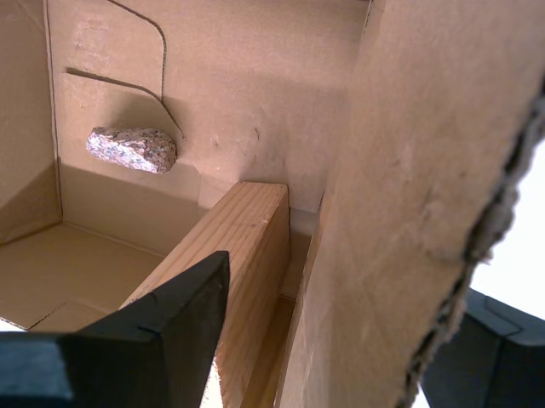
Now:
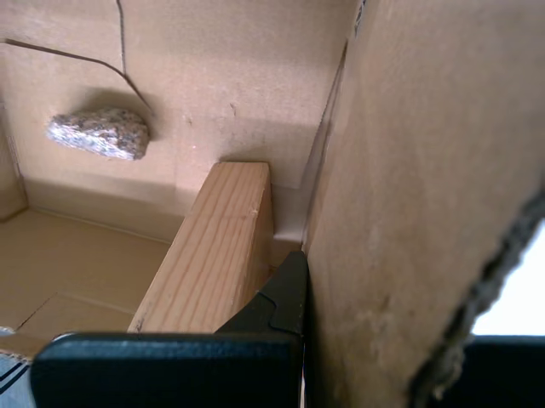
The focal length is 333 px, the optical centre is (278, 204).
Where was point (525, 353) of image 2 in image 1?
on the gripper
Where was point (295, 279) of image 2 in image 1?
on the gripper
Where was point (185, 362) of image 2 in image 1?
on the gripper
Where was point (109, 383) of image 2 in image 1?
on the gripper
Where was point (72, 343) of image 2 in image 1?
on the gripper
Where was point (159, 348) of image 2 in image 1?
on the gripper
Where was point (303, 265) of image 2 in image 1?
on the gripper
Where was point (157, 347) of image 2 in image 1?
on the gripper
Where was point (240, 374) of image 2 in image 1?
on the gripper
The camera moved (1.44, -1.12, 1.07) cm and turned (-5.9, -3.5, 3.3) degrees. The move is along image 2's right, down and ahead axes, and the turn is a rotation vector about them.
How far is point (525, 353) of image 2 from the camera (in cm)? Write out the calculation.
Same point in image 1: it moves with the camera, so can't triangulate
Estimated depth ≈ 3.5 cm
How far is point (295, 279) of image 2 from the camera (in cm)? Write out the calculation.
Same point in image 1: it moves with the camera, so can't triangulate
Estimated depth ≈ 8.2 cm
